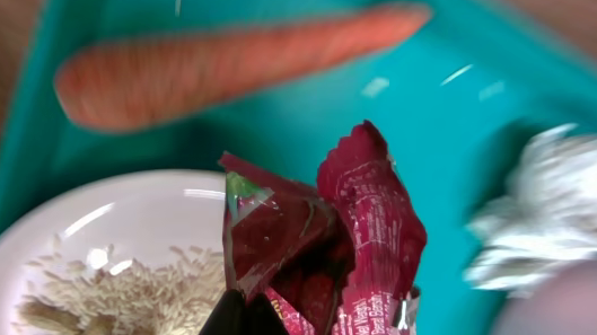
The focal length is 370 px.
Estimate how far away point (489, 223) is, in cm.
15.7
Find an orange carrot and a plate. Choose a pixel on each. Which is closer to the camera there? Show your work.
Orange carrot: at (135, 82), depth ≈ 11.2 cm
Plate: at (135, 214), depth ≈ 15.0 cm
Comparison: 11.2 < 15.0
Closer: orange carrot
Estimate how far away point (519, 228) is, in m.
0.146
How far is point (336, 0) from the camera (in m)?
0.132
